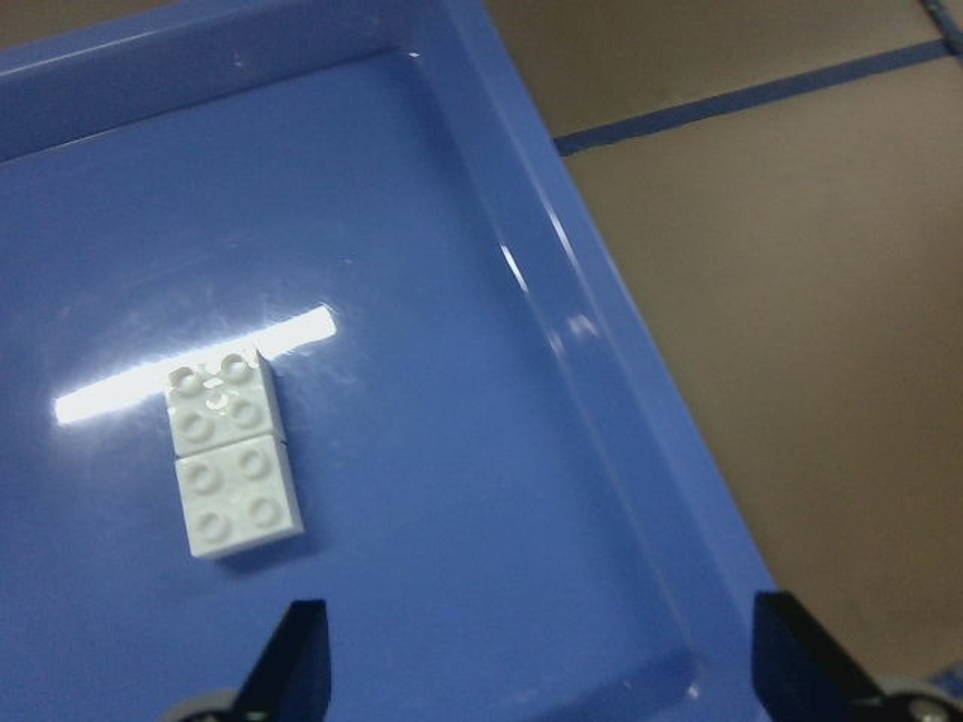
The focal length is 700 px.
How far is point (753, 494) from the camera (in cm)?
25.3
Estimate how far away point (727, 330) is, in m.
0.272
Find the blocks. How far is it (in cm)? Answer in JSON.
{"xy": [229, 456], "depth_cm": 22.7}
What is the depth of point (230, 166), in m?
0.284
